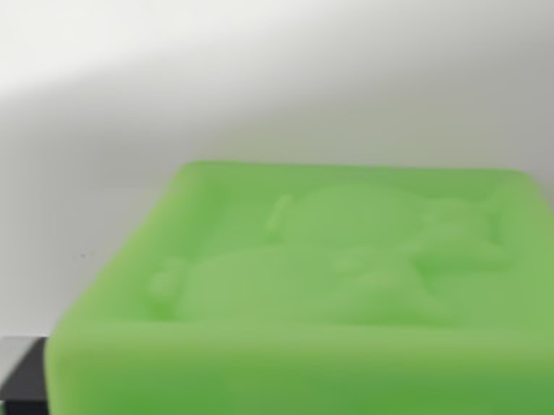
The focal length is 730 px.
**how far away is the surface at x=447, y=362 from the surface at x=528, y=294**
0.6 in

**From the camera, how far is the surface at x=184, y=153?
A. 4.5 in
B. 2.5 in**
A

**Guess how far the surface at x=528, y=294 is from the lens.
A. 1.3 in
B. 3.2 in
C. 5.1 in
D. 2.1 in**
B

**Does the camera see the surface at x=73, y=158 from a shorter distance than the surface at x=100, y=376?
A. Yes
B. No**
B

